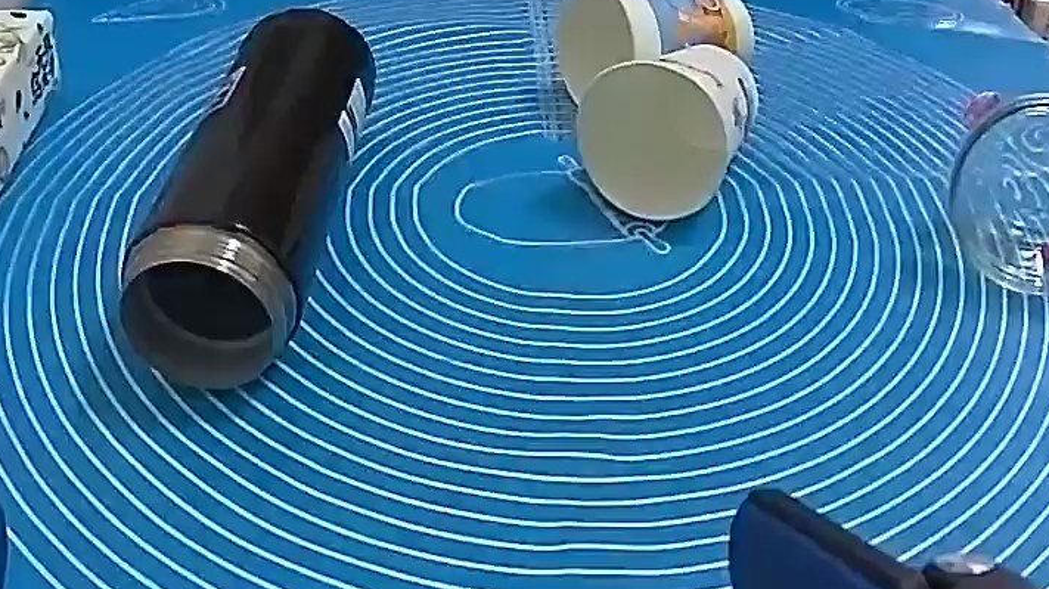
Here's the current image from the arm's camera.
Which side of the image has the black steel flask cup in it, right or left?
Left.
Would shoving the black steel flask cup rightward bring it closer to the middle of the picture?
Yes.
